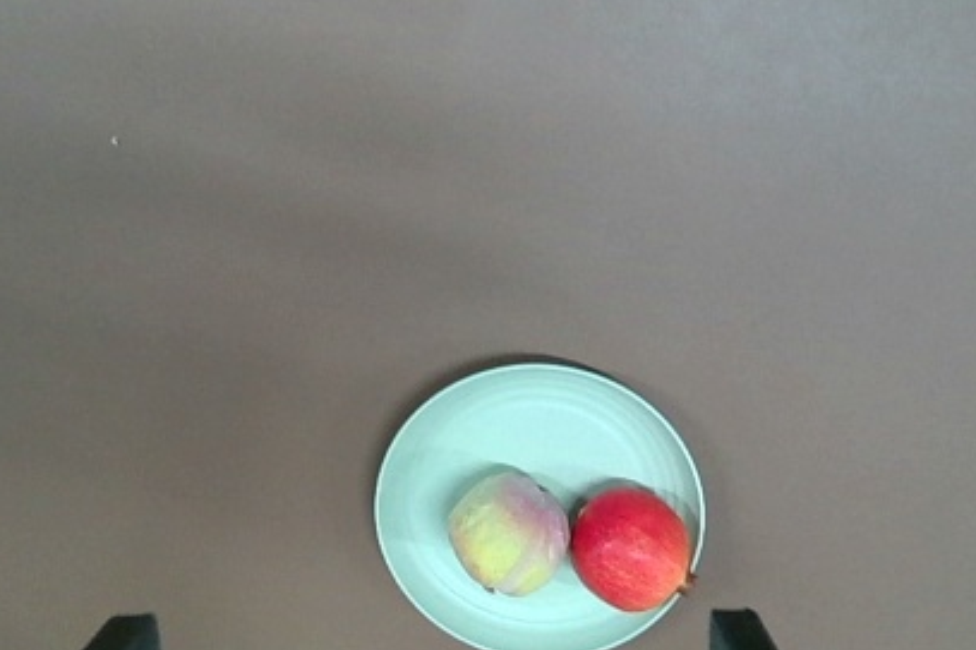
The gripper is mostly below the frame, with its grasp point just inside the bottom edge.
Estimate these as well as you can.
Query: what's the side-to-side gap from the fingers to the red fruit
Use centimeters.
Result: It's 9.7 centimeters right.
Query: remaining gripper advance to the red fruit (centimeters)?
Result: Estimated 40.7 centimeters.
